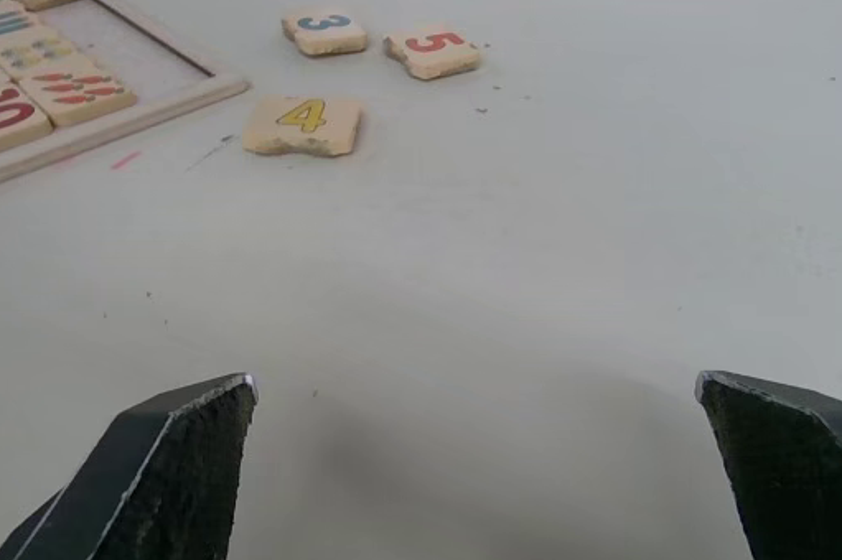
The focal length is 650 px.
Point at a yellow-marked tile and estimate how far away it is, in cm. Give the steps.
Position in the image: (437, 51)
Edges: (397, 59), (473, 44)
Apparent span = √((473 − 397)² + (59 − 44)²) = 77 px
Real span ≈ 2.9 cm
Distance from the camera = focal length × real span ÷ apparent span = 650 × 2.9 ÷ 77 = 24.5 cm
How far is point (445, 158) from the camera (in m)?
0.20
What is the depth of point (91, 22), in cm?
26.9
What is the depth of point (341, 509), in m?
0.12
